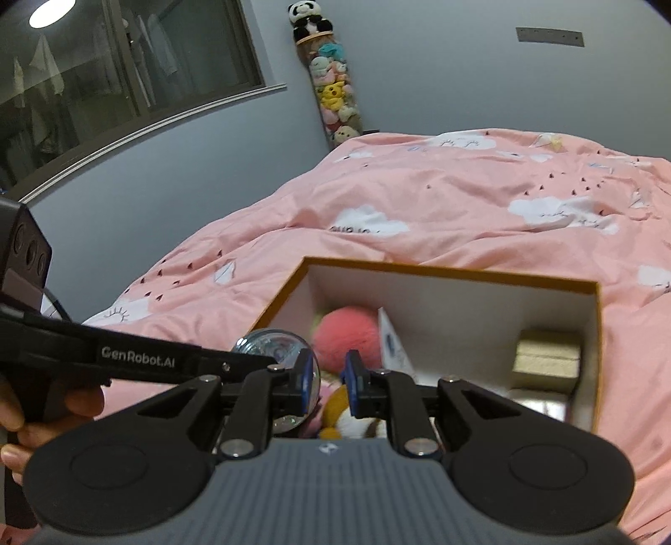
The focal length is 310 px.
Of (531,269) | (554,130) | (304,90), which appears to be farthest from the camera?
(304,90)

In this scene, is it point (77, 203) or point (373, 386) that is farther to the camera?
point (77, 203)

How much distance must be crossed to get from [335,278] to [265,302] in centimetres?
10.8

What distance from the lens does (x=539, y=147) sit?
2.546ft

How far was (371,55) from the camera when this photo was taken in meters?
1.69

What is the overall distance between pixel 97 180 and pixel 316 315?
4.184 feet

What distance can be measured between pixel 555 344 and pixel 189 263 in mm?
624

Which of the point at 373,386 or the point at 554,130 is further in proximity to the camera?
the point at 554,130

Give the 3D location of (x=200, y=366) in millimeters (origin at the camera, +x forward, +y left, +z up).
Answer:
(132, 59, -38)

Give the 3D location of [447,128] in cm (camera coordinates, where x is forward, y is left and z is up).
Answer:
(178.3, -76.9, 100.8)

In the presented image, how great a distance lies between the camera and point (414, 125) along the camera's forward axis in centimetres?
189.6

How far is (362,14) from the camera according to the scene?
1.51 metres

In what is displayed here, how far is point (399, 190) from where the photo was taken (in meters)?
0.55

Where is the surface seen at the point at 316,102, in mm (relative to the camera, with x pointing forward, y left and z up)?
(2018, 99, 1309)

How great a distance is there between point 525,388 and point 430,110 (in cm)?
202.5

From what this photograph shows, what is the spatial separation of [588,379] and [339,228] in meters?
0.48

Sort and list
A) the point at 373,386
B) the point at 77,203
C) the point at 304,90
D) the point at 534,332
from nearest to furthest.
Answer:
1. the point at 373,386
2. the point at 534,332
3. the point at 77,203
4. the point at 304,90

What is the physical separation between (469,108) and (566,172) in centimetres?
144.2

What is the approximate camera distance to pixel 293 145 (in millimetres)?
1935

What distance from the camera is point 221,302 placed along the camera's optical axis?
1.282ft

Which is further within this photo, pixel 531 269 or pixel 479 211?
pixel 479 211

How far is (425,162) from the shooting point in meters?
0.60

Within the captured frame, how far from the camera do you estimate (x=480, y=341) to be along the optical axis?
288 mm
